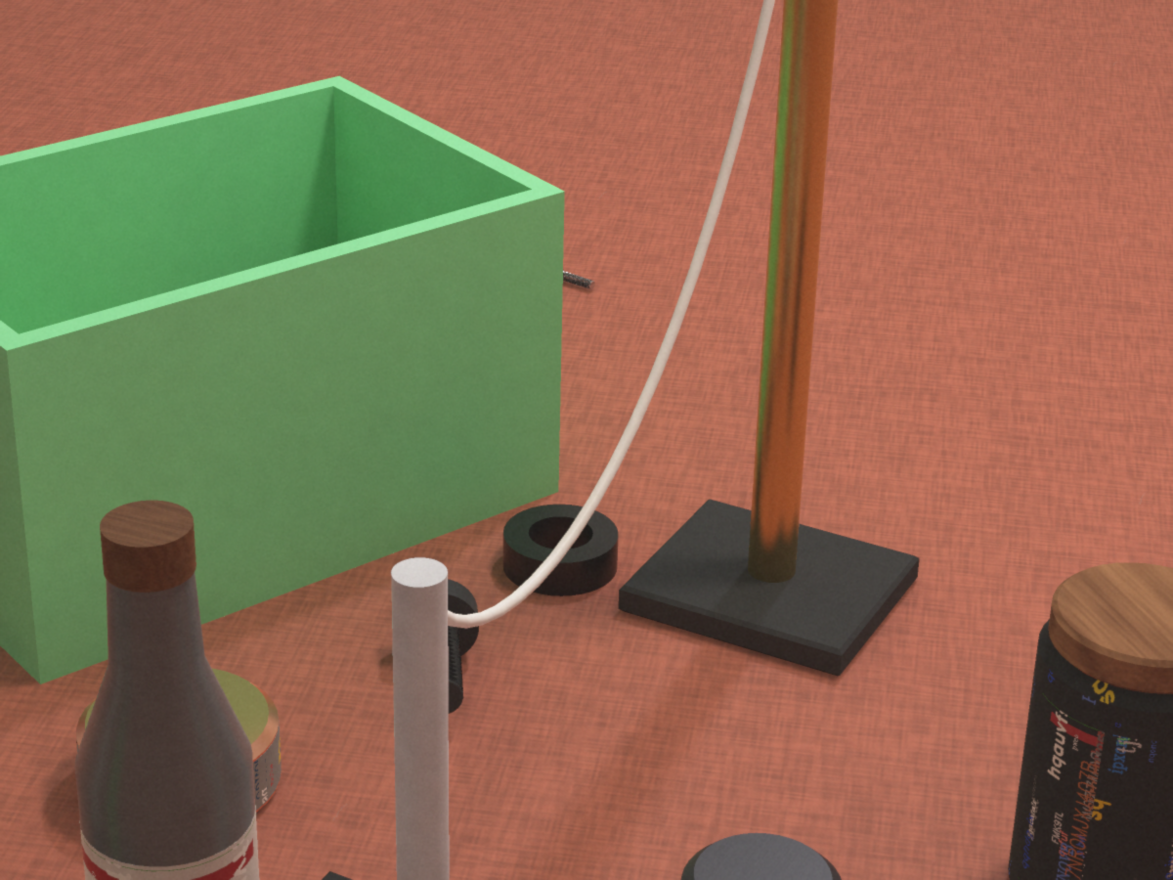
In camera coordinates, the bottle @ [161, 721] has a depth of 802 mm.
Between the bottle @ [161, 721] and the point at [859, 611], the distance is 444 mm.
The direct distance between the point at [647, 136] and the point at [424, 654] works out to 928 mm.
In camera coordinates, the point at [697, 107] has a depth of 1782 mm.
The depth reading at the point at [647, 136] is 1729 mm.
